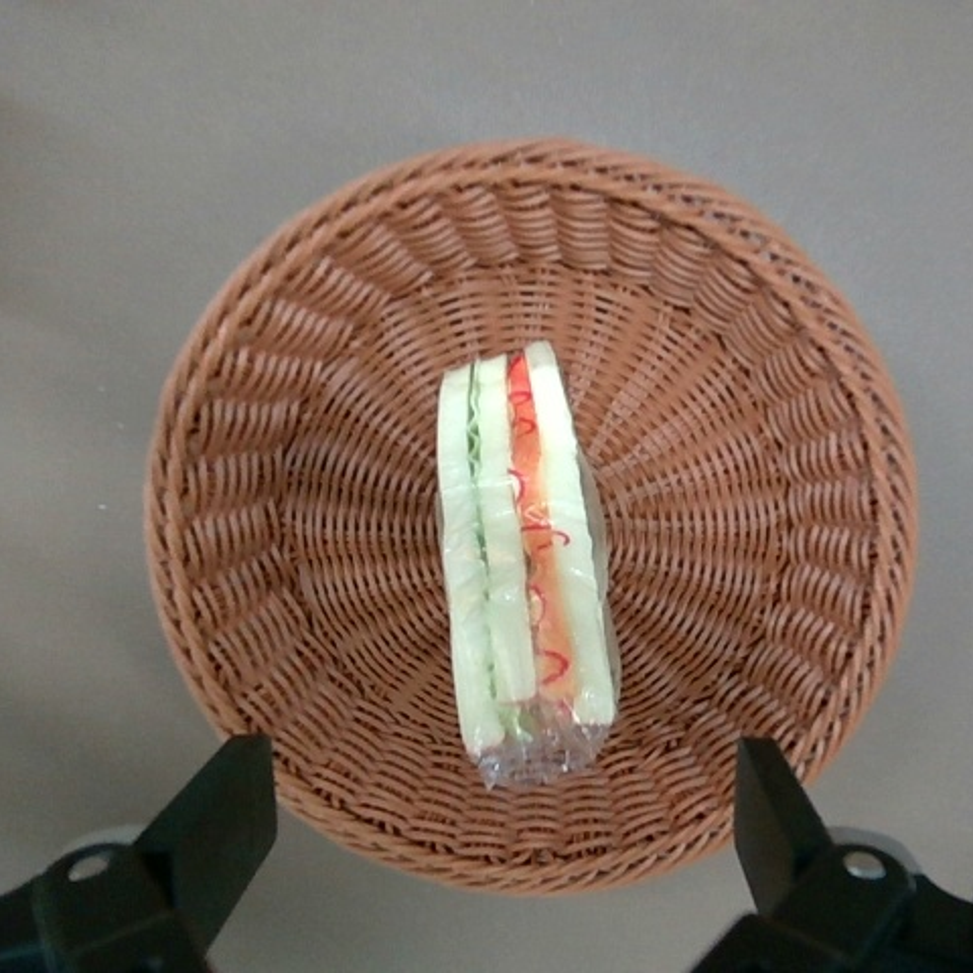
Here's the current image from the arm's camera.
The reddish-brown wicker basket at x=298, y=323 is the destination. Which way should the sandwich be pushed: left or right?
1. left 2. right
1
Relative to the photo, should the reddish-brown wicker basket at x=298, y=323 be pushed down or up so it arrives at the sandwich?
1. down 2. up
1
